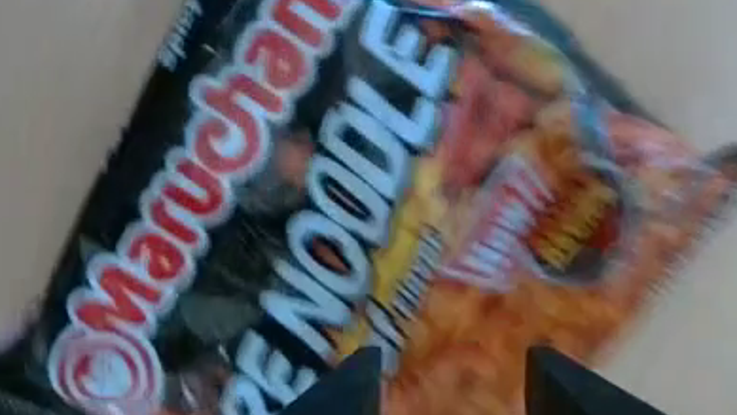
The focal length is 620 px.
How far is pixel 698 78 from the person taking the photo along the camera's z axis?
0.153 m

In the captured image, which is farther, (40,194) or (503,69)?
(40,194)

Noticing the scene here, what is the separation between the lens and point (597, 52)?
0.493 ft

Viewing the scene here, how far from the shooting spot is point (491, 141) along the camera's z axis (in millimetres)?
124

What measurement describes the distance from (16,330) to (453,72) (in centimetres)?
13.2

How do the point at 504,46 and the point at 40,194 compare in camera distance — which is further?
the point at 40,194

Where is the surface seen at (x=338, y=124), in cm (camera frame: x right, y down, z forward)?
(-0.6, -1.6, 12.2)

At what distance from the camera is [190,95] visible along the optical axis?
123 mm

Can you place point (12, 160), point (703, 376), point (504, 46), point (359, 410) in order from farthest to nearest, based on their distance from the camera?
point (703, 376) > point (12, 160) > point (504, 46) > point (359, 410)

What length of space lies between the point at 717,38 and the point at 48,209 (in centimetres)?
17.1

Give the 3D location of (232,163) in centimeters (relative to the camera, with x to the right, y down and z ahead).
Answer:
(-2.7, -0.8, 12.4)

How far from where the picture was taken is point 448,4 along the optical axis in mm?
121

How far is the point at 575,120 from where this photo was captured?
0.123 m

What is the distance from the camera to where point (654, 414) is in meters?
0.074

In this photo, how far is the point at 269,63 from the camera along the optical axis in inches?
4.78

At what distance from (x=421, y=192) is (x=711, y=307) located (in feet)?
0.340

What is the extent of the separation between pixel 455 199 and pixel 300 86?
3.8 centimetres

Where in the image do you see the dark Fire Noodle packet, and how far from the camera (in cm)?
(349, 266), 12.6 cm
